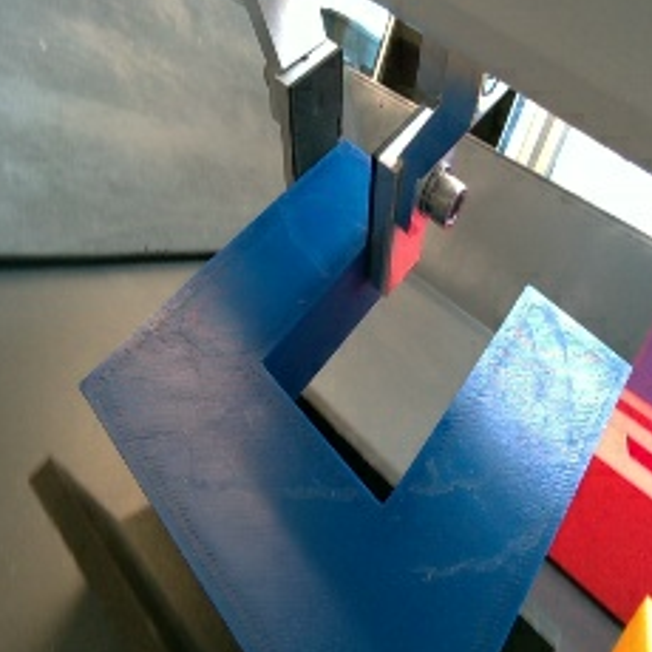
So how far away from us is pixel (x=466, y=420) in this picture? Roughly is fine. Approx. 15 centimetres.
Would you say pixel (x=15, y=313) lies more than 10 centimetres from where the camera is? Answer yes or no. Yes.
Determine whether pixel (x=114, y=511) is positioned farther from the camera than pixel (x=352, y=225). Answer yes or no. No.
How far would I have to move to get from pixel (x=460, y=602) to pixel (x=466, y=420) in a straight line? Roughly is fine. Approx. 4 centimetres.
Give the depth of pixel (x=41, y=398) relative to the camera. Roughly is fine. Approx. 18 centimetres.
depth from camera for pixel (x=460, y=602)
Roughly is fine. Approx. 13 centimetres.
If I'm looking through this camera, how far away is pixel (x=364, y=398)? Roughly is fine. Approx. 29 centimetres.
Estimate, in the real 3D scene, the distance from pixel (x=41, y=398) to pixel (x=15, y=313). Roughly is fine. Approx. 5 centimetres.
